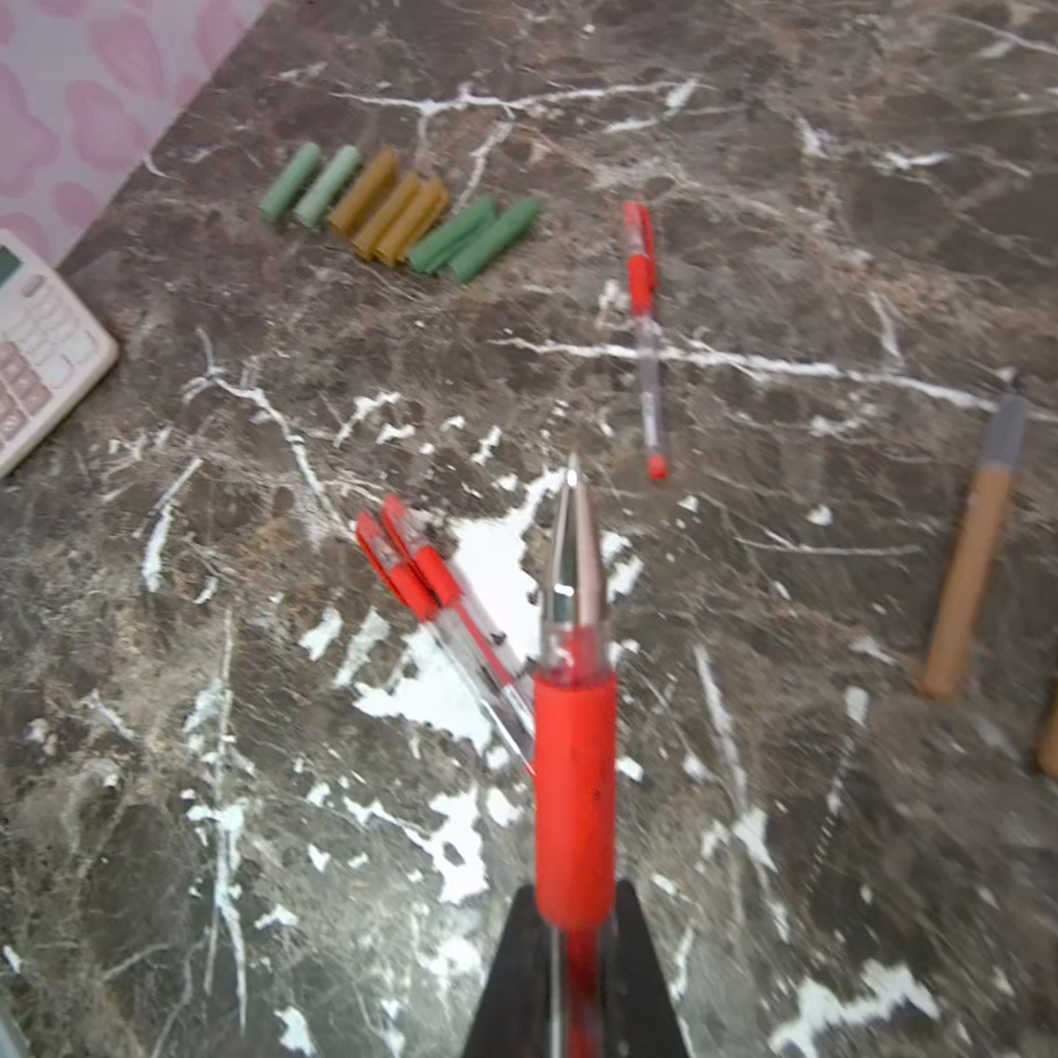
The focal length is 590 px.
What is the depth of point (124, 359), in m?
0.407
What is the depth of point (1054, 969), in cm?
17.6
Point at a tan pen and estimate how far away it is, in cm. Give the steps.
Position in the image: (992, 482)
Edges: (935, 698), (1015, 394)
Span in the image = √((1015 - 935)² + (698 - 394)²) = 314 px
Real span ≈ 11.3 cm
Distance from the camera = focal length · real span / span in the image = 590 · 11.3 / 314 = 21.2 cm
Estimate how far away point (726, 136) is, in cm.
32.1
